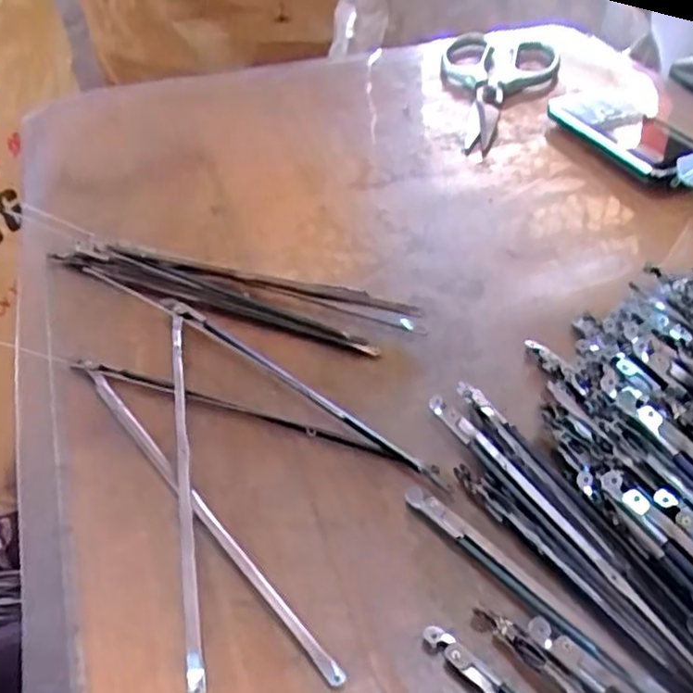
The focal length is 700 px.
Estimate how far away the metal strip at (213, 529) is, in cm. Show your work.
Edge pixels: (83, 363), (342, 687)
True span across the line of sight ≈ 15.2 cm
Apparent span = sqrt((342 - 83)^2 + (687 - 363)^2) = 415 px
Distance = focal length * true span / apparent span = 700 * 15.2 / 415 = 25.6 cm
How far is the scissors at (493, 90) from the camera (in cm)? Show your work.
Edge pixels: (483, 34), (483, 156)
True span across the line of sight ≈ 9.5 cm
Apparent span = 156 - 34 = 122 px
Distance = focal length * true span / apparent span = 700 * 9.5 / 122 = 54.5 cm
